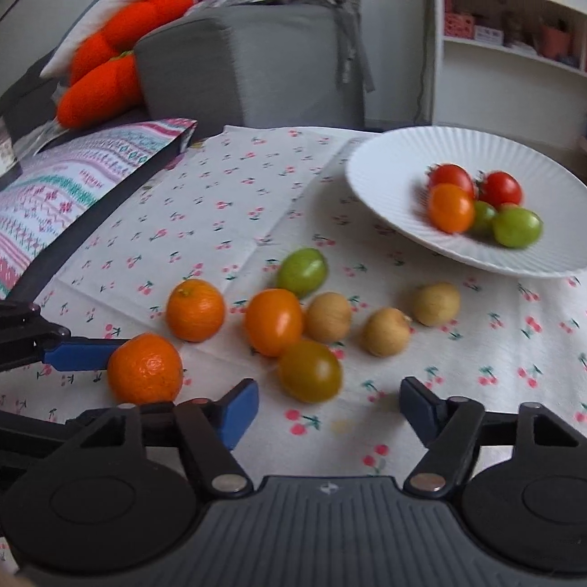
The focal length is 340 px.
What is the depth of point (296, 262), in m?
0.197
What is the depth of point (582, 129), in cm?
87.7
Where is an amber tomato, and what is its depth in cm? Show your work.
Pixel: (310, 370)
Endpoints: (276, 371), (342, 371)
Span in pixels = 342 − 276 = 66 px
Physical span ≈ 3.2 cm
Depth = focal length × physical span / span in pixels = 340 × 3.2 / 66 = 16.5 cm
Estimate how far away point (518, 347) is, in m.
0.173
